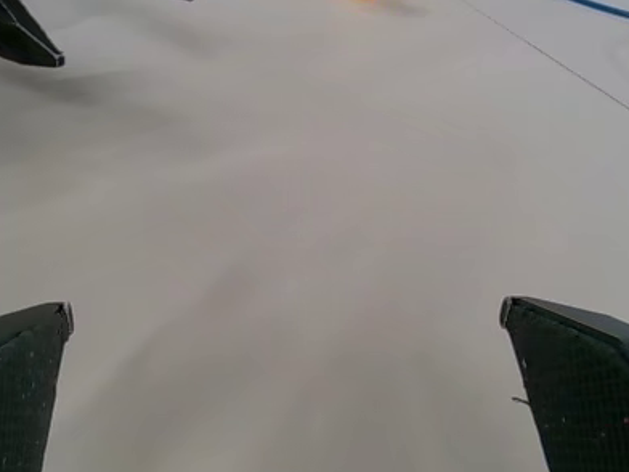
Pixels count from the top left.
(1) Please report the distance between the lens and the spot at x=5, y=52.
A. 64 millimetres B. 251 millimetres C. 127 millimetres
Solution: B
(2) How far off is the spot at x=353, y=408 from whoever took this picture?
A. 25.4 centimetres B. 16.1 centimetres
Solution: B
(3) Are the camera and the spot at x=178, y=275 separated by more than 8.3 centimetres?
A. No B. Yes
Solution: B
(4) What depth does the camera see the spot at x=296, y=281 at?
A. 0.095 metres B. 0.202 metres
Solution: B
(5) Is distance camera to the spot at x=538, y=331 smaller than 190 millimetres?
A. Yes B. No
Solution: A
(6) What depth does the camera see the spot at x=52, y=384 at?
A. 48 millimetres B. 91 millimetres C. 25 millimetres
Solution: B
